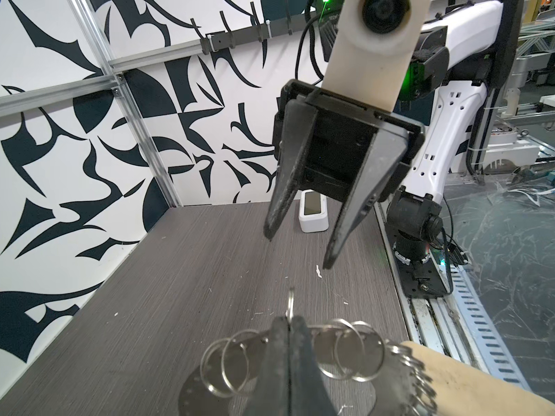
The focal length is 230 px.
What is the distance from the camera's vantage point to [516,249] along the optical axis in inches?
17.85

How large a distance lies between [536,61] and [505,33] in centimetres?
31.8

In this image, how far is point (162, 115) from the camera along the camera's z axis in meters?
0.764

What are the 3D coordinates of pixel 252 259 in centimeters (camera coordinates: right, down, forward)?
(-6.1, 11.8, 58.8)

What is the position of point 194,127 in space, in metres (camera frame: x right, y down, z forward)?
(-0.272, -0.248, 0.766)

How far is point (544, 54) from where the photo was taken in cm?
49.6

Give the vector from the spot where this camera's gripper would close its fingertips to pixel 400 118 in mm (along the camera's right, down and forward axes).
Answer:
(81, -105, 58)

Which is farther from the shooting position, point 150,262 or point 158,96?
point 158,96

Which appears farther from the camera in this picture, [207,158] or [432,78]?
[207,158]

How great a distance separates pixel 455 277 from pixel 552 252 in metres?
0.197

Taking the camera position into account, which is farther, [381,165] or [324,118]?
[324,118]

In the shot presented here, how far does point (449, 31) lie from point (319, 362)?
403 millimetres

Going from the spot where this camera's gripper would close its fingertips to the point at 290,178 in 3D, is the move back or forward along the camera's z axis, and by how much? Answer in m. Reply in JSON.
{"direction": "forward", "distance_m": 0.034}

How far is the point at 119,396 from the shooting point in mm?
405

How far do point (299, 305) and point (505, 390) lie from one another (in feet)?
0.973

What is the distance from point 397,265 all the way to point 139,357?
1.725 ft

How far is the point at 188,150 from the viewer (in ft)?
2.683

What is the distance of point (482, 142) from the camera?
0.617 m

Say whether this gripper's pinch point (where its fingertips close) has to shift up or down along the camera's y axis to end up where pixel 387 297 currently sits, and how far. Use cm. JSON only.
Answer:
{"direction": "down", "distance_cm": 11.0}

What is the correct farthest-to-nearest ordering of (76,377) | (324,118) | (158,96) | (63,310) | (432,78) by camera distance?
(158,96) → (63,310) → (76,377) → (432,78) → (324,118)

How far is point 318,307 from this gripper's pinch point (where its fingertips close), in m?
0.387

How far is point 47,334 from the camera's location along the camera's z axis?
21.34 inches

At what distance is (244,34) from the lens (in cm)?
57.3

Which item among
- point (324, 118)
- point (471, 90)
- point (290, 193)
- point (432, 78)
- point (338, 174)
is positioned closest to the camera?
point (290, 193)

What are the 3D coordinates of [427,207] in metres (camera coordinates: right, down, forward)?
(0.264, -0.002, 0.399)

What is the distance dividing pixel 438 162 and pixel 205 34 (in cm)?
63.0

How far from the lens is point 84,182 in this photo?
63.4 centimetres
